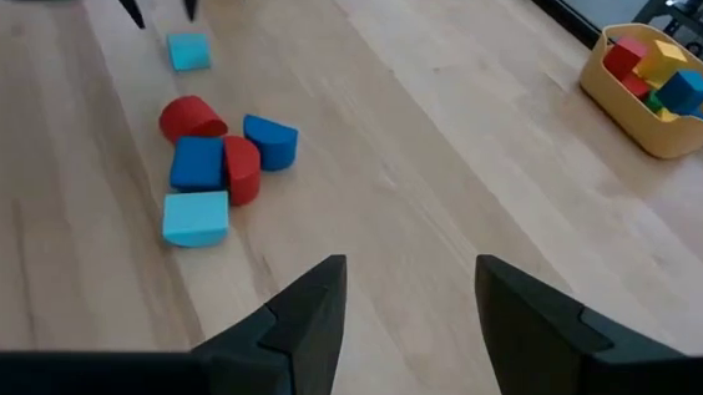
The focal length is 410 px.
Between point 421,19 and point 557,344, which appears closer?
point 557,344

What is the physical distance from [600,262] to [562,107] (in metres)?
0.189

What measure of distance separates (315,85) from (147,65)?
138 millimetres

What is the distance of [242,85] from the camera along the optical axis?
348 millimetres

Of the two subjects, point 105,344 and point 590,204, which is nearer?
point 105,344

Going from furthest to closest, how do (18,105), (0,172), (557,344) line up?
1. (18,105)
2. (0,172)
3. (557,344)

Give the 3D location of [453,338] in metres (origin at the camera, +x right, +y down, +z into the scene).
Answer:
(0.064, 0.088, 0.250)

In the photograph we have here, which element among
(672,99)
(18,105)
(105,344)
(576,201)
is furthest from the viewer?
(672,99)

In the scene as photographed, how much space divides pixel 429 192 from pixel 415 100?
108mm

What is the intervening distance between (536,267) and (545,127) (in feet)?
0.551

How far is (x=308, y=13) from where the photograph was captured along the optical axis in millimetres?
430

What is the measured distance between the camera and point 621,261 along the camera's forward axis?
1.025 ft

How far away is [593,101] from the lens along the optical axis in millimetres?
441

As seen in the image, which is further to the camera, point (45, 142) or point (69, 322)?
point (45, 142)

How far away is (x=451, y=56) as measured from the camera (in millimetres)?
436

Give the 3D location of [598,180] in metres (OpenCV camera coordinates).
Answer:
(0.230, -0.016, 0.364)

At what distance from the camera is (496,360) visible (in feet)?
0.294

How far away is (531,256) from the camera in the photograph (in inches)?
11.75

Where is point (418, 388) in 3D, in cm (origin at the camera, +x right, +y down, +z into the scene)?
(3.9, 10.9, 23.0)

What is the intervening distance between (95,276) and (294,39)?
27.3 centimetres

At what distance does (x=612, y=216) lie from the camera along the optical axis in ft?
1.116

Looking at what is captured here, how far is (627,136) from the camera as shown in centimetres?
41.5

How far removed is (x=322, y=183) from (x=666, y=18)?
3.024m
